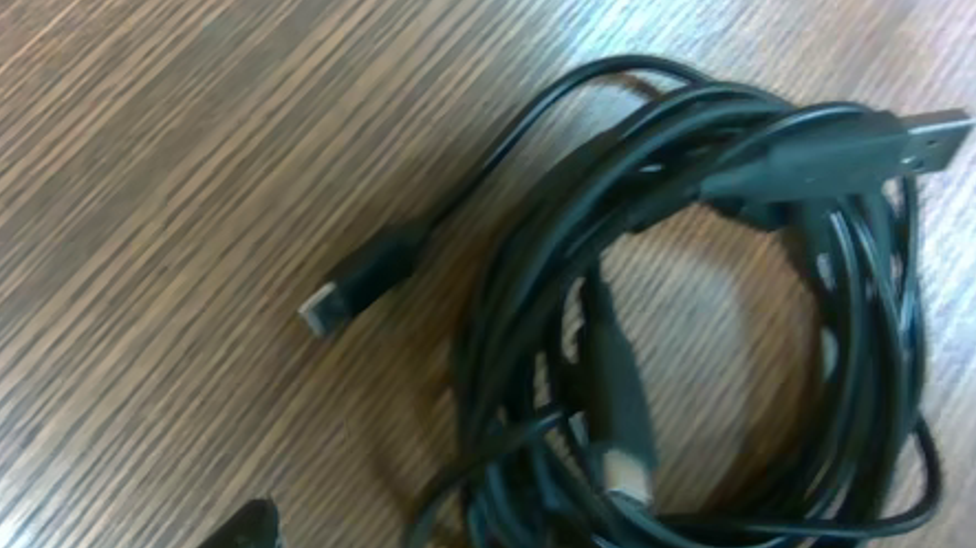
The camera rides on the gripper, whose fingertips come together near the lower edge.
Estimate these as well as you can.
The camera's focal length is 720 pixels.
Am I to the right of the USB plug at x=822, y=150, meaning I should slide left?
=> No.
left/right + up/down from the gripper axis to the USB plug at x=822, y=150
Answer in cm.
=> 7.2 cm right, 3.9 cm up.
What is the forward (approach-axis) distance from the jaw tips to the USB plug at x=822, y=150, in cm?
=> Roughly 5.2 cm.
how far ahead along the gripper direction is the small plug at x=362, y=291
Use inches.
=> Roughly 1.9 in.
